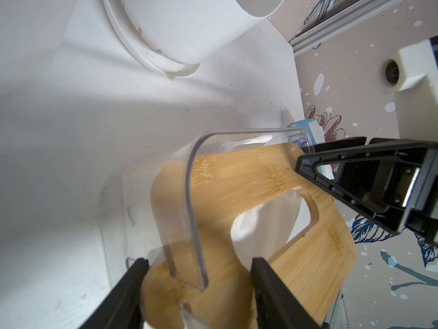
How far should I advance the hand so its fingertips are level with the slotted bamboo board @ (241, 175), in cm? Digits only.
3.9
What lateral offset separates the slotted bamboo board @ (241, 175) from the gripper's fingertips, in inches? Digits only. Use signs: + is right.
1.0
